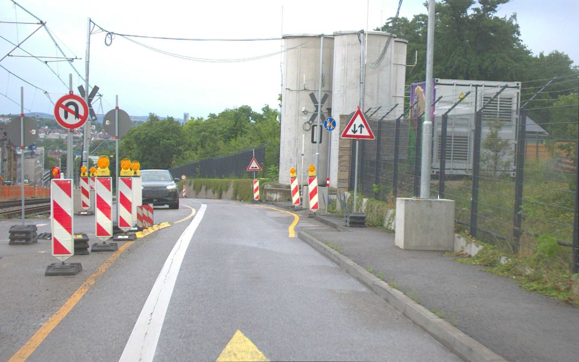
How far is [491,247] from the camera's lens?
16.2m

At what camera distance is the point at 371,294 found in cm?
1238

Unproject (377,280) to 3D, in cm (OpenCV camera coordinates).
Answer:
(114, 130, 1312)

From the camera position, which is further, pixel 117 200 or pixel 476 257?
pixel 117 200

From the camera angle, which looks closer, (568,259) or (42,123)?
(568,259)

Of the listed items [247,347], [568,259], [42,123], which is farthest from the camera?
[42,123]

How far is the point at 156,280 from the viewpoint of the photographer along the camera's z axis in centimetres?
1357

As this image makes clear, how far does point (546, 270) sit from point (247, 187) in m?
64.7

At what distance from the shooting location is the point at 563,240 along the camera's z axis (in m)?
13.6

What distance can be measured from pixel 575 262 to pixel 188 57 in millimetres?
26740

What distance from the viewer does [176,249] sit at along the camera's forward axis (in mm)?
19196

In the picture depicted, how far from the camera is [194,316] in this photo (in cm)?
1043

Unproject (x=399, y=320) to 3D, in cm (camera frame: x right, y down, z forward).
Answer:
(113, 144, 1045)

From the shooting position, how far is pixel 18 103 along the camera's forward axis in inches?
671

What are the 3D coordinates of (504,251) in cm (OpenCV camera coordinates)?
(332, 113, 1583)

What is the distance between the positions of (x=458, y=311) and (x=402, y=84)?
46920 millimetres

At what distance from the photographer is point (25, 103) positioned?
674 inches

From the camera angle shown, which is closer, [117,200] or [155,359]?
[155,359]

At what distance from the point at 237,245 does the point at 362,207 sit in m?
9.47

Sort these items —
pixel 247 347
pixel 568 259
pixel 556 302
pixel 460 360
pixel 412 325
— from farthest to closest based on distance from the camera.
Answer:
pixel 568 259 → pixel 556 302 → pixel 412 325 → pixel 247 347 → pixel 460 360

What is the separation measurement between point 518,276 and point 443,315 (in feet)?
13.0

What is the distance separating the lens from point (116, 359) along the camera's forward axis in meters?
8.08

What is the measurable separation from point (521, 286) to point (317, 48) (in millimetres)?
43564
